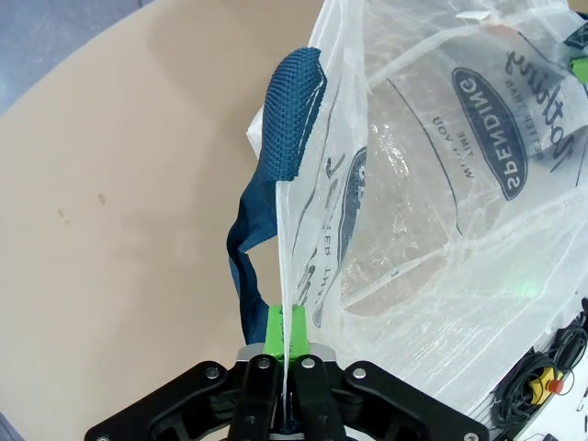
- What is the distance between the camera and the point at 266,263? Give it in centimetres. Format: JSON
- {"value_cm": 37.7}
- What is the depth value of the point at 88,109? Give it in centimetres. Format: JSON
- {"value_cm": 32.5}
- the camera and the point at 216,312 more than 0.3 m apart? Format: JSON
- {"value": true}
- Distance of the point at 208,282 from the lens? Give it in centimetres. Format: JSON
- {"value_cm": 36.5}
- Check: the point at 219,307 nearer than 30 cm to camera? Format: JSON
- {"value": false}
